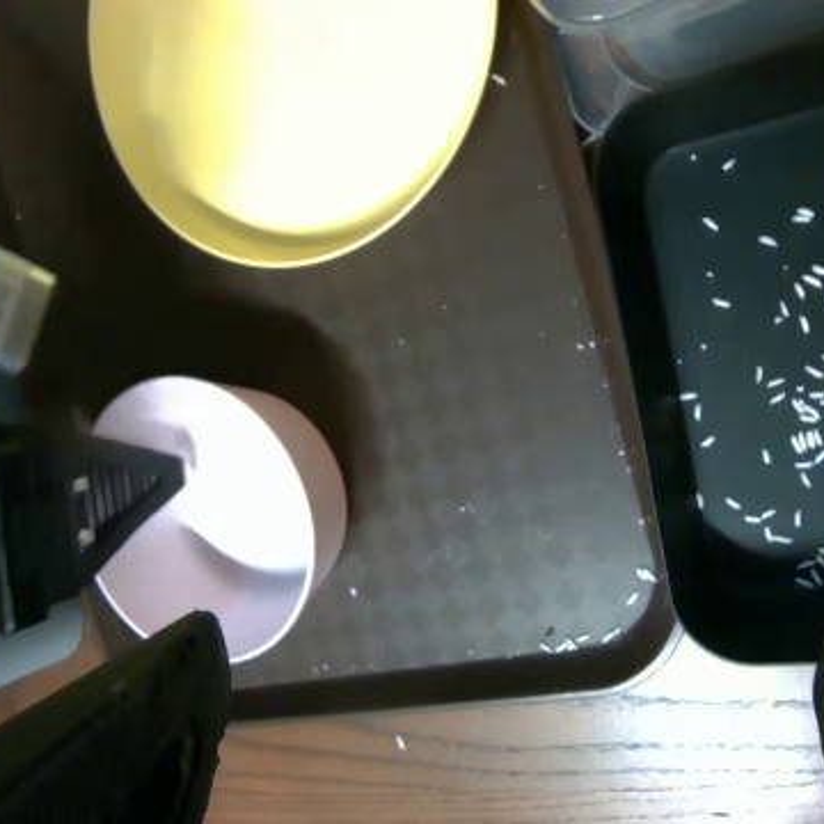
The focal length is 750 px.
Measured left/right from the fingertips, the white paper cup at pixel [232, 552] sits 13.5cm left.
The gripper is lined up with the shallow black tray at pixel [811, 113] once it moves 9.9cm right and 5.8cm up.
The distance separating the yellow plate at pixel [287, 106] from the fingertips is 28.3cm.
The TCP must translate sideways to align with the brown tray at pixel [436, 342], by 3.3cm left.
To be level with the white paper cup at pixel [232, 552], the gripper must still advance 22.0cm.
